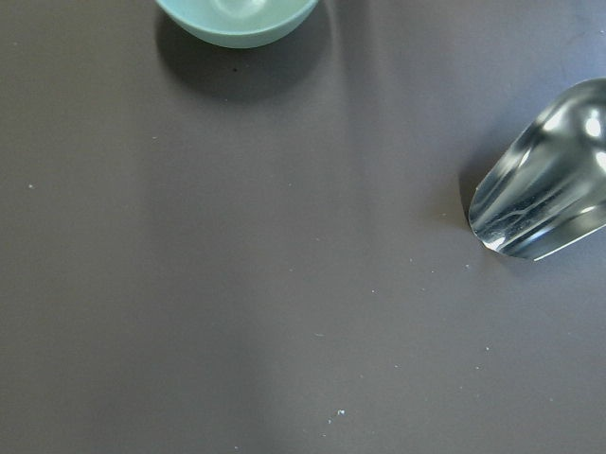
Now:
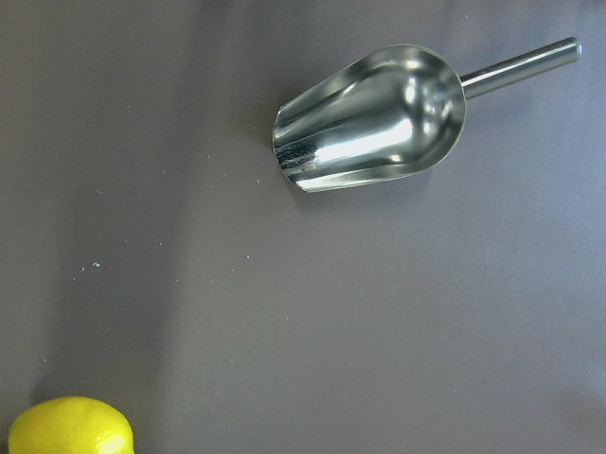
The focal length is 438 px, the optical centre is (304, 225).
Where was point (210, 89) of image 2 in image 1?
[388, 193]
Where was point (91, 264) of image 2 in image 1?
[336, 413]
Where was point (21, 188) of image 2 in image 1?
[244, 359]
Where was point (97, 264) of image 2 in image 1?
[341, 411]
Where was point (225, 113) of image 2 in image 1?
[411, 210]
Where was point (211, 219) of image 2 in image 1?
[437, 323]
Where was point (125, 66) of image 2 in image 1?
[302, 202]
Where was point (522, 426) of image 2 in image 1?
out of view
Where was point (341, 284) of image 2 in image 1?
[592, 343]
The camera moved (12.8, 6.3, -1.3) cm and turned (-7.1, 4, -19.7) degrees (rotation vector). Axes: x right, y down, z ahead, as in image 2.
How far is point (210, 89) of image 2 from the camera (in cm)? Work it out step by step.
Match in image 1: (388, 193)
Lens distortion: small
Without the rotation = (388, 193) rotated by (7.1, -4, 19.7) degrees = (373, 165)
Shift in x = 373 - 210 = 163 px
Pixels from centre = 373 - 304 = 69 px
Depth = (focal length × move right - pixels from centre × move ahead) / shift = (438 × 12.8 - 69 × (-1.3)) / 163 = (5606.4 - (-89.7)) / 163 = 5696.1 / 163 = 34.9 cm
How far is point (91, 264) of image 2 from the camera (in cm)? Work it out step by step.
Match in image 1: (336, 413)
Lens distortion: small
Without the rotation = (336, 413) rotated by (7.1, -4, 19.7) degrees = (252, 348)
Shift in x = 252 - 91 = 161 px
Pixels from centre = 252 - 304 = -52 px
Depth = (focal length × move right - pixels from centre × move ahead) / shift = (438 × 12.8 - (-52) × (-1.3)) / 161 = (5606.4 - 67.6) / 161 = 5538.8 / 161 = 34.4 cm
